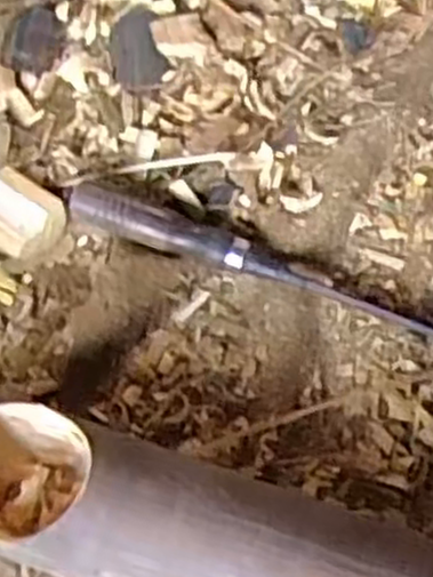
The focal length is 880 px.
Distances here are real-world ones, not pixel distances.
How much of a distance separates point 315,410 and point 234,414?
0.045 m

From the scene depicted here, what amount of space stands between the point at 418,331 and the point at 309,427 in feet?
0.280

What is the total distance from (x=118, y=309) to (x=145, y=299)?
0.061 ft

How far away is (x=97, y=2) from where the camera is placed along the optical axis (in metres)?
0.595

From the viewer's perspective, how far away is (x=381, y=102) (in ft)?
1.846

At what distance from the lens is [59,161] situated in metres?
0.550

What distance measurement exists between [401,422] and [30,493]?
200 mm

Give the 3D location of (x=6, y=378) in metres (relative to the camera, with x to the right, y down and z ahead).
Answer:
(-0.120, 0.051, 0.512)

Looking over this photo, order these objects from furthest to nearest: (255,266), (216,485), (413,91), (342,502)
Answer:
(413,91) > (255,266) > (342,502) > (216,485)

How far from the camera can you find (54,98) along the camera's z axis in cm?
57.3

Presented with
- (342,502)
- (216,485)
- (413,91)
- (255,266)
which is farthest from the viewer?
(413,91)

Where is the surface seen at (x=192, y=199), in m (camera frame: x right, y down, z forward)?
(-0.014, -0.054, 0.535)

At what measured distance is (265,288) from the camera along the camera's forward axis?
521 millimetres

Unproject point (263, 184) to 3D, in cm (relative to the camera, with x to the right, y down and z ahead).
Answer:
(2.9, -6.5, 54.3)

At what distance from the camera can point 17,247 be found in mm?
519

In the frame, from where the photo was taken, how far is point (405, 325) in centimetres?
50.2

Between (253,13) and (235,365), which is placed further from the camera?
(253,13)

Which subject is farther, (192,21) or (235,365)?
(192,21)

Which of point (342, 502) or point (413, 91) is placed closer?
point (342, 502)

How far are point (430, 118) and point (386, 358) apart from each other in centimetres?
16.7

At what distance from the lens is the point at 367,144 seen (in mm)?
550

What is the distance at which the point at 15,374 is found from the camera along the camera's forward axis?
513 millimetres

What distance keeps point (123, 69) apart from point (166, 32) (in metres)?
0.038
